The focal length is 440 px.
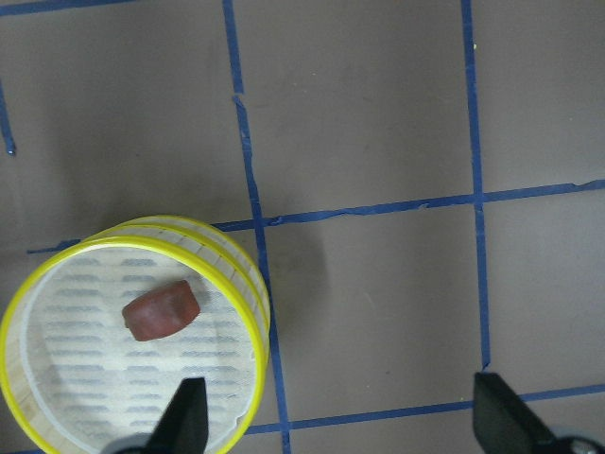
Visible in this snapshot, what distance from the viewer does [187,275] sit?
1.269ft

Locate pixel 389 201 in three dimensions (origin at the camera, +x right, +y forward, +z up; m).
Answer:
(0.088, 0.468, 0.024)

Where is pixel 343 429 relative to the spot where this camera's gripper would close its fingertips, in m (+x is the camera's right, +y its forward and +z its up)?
(0.031, 0.351, -0.181)

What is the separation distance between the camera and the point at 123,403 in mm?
412

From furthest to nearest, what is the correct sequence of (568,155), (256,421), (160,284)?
1. (256,421)
2. (568,155)
3. (160,284)

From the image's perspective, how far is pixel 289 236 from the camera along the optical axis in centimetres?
47.2

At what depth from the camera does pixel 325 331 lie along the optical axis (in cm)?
49.1

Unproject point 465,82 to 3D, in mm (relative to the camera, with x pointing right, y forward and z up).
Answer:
(162, 450, 146)

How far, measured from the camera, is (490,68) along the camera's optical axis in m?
0.448

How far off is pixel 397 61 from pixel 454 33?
0.063m

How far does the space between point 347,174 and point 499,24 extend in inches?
8.45

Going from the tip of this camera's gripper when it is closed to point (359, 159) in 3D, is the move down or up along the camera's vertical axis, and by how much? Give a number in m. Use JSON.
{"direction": "up", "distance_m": 0.128}

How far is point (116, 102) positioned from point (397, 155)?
0.294 metres

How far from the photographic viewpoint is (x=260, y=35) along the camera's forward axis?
0.437m

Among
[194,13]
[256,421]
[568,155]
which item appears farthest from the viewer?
[256,421]

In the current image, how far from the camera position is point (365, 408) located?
1.662ft

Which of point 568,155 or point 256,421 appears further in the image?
point 256,421

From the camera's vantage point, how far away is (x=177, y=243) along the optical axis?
1.217 feet

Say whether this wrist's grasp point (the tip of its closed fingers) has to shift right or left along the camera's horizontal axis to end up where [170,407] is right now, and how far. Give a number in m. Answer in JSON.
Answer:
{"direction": "left", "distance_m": 0.050}

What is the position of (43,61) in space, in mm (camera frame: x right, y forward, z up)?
(-265, 436, 163)

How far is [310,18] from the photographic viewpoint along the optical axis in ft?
1.429

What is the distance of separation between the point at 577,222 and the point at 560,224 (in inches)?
0.75

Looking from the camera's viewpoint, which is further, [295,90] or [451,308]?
[451,308]

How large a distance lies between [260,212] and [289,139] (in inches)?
3.26

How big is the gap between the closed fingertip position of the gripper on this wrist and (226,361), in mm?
265

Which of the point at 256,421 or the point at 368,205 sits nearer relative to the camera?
the point at 368,205

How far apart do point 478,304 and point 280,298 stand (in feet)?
0.729
